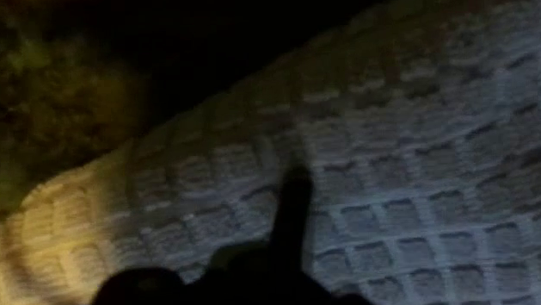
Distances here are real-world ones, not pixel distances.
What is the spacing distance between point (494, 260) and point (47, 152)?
153 mm

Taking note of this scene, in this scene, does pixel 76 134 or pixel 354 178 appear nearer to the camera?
pixel 354 178

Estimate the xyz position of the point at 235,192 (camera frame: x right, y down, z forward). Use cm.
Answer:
(-0.8, 1.0, 16.2)

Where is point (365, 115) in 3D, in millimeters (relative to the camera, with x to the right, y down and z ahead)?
(23, -9, 150)

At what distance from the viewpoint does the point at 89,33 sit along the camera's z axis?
0.671 ft

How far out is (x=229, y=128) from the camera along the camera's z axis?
0.528 feet

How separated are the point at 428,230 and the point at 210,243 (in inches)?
2.24

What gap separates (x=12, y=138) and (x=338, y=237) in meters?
0.124

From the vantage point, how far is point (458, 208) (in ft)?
0.517

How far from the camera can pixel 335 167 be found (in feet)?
0.513

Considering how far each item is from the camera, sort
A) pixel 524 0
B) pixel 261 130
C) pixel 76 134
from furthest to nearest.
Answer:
pixel 76 134 > pixel 261 130 > pixel 524 0

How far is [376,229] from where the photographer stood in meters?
0.165

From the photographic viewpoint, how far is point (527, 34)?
0.139m

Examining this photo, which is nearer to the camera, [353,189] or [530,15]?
[530,15]

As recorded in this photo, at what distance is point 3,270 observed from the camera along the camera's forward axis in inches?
6.99

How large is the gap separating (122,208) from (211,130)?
3.0 centimetres

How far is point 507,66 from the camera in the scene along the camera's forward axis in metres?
0.142

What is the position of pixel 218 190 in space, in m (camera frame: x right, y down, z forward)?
(-0.013, 0.010, 0.162)

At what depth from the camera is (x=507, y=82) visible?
14.4 cm

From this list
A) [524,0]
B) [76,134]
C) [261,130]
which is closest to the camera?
[524,0]

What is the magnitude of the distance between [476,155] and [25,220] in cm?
12.0

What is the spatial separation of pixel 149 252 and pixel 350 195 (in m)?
0.054

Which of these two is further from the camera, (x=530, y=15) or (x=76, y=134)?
(x=76, y=134)
